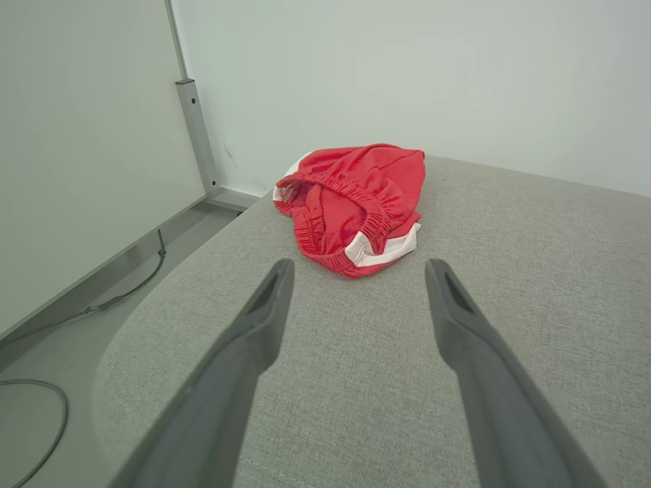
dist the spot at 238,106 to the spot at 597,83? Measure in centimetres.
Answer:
71.5cm.
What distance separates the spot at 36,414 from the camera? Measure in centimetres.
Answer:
57.2cm.
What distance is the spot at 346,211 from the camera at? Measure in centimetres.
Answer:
30.4cm.
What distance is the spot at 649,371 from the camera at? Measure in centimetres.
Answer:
19.9cm.
